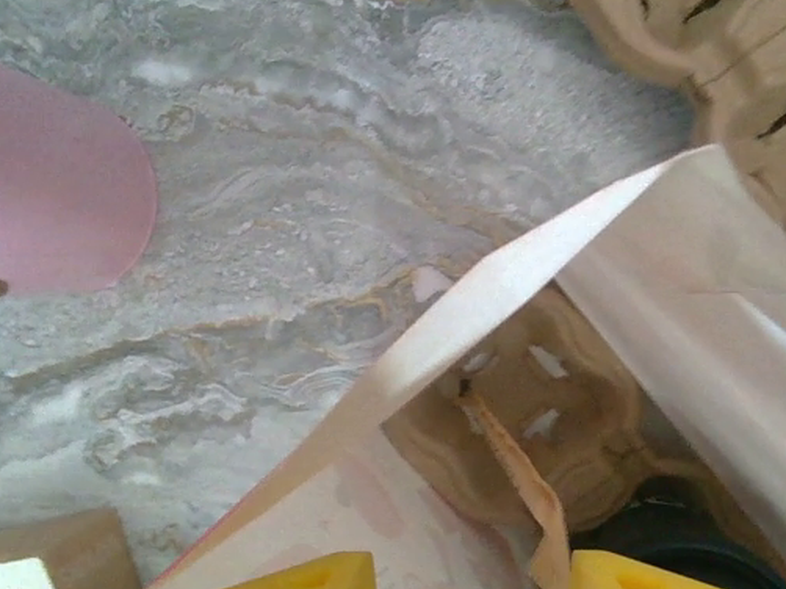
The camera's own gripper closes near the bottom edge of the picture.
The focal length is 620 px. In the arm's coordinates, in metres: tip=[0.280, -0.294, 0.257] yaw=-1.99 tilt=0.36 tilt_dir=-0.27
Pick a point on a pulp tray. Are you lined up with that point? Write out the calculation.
Pulp tray: at (534, 417)
Spot straight below the gripper: (496, 378)
Error right in the picture: about 0.020 m
Error up in the picture: about -0.021 m
Picture right, in the arm's axes = (cos(yaw), sin(yaw)) = (cos(-1.99), sin(-1.99)) = (-0.407, -0.913)
Picture up, in the arm's axes = (-sin(yaw), cos(yaw)) = (0.913, -0.407)
Move = error right * picture right + error up * picture up = 0.020 * (-0.407, -0.913) + (-0.021) * (0.913, -0.407) = (-0.027, -0.010) m
Target = tip + move = (0.280, -0.294) + (-0.027, -0.010) = (0.253, -0.304) m
Length of the move = sqrt((-0.027)^2 + (-0.010)^2) = 0.029 m
Lined up (within 0.02 m)? 0.029 >= 0.02, so no
